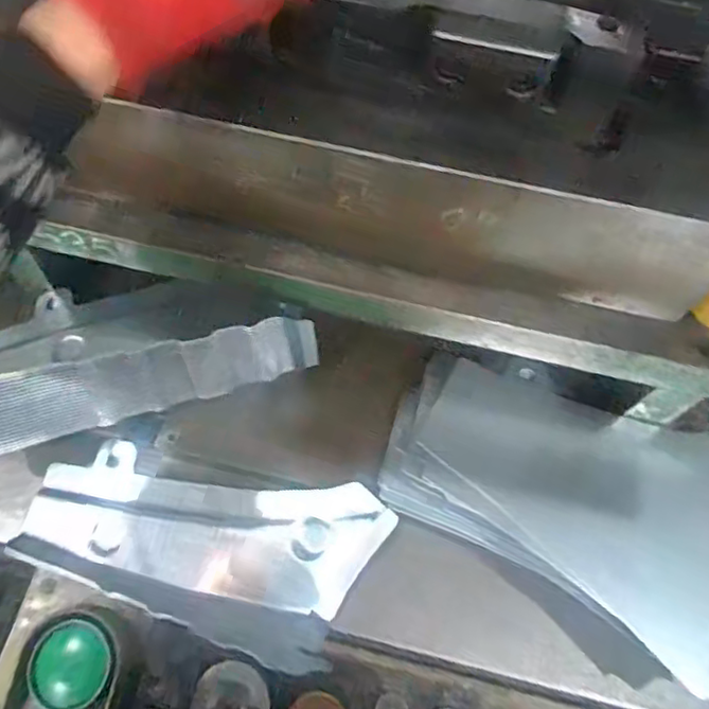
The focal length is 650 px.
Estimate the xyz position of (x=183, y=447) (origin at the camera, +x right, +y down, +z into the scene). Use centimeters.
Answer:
(-15.9, 8.3, 61.3)

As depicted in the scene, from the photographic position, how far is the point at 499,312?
50.2 centimetres

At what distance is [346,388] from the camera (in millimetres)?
630

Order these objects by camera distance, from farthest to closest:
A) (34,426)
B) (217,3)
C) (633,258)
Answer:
1. (34,426)
2. (633,258)
3. (217,3)

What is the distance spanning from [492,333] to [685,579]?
0.263 meters

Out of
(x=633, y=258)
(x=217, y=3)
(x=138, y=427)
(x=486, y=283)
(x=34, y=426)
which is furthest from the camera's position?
(x=138, y=427)

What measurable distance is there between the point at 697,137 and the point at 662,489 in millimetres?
313

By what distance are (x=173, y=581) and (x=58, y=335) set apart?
0.239 metres

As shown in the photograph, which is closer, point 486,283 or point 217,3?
point 217,3

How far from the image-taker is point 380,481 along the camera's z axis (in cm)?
59.0

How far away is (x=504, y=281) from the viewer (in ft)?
1.617

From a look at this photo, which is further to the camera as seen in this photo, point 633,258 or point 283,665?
point 283,665

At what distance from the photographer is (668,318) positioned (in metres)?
0.498

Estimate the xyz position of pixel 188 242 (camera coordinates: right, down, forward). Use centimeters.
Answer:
(-14.1, -9.7, 53.4)

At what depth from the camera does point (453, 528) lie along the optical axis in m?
0.572

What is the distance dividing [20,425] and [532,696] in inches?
20.40

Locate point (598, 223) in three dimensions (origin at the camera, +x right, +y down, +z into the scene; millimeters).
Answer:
(169, -93, 444)

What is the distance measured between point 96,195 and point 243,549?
32.6 cm

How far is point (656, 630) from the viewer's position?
1.823ft

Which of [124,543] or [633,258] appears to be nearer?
[633,258]

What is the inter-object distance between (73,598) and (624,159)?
24.23 inches

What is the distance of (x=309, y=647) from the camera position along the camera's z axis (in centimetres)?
57.7

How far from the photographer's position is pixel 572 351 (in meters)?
0.516
